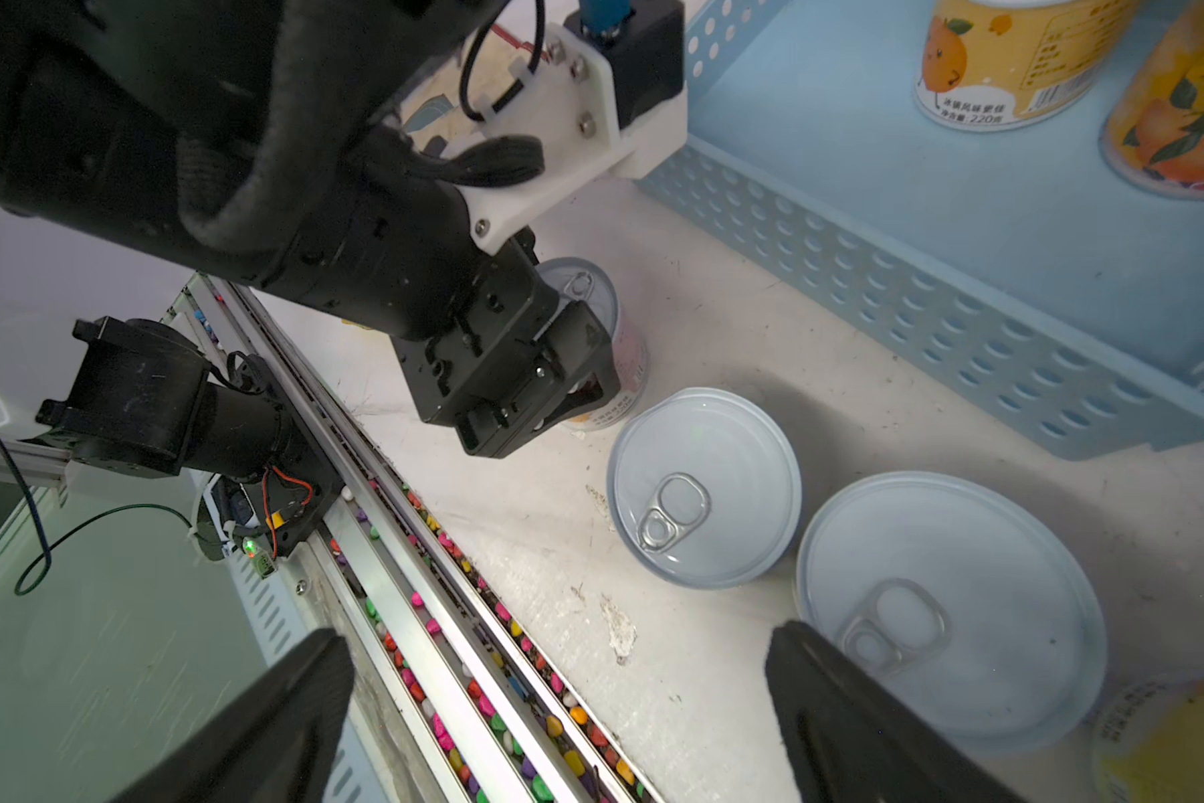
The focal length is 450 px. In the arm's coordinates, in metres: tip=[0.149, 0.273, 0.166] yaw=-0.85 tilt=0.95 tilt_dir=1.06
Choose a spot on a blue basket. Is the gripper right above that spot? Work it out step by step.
Blue basket: pixel (983, 249)
Spot straight below the gripper: (685, 624)
Error right in the image ~ 0.158 m
Error up in the image ~ 0.157 m
Image right, in the arm's axes = (cos(yaw), sin(yaw)) = (cos(-0.85), sin(-0.85)) = (0.660, -0.751)
Image up, in the arm's axes = (-sin(yaw), cos(yaw)) = (0.751, 0.660)
Move = error right * image right + error up * image up = 0.158 * (0.660, -0.751) + 0.157 * (0.751, 0.660) = (0.222, -0.015) m
Goal = tip + move = (0.149, 0.273) + (0.222, -0.015) = (0.371, 0.258) m
Length of the move = sqrt(0.222**2 + (-0.015)**2) = 0.223 m
Lined up (within 0.02 m)? 0.223 >= 0.02, so no
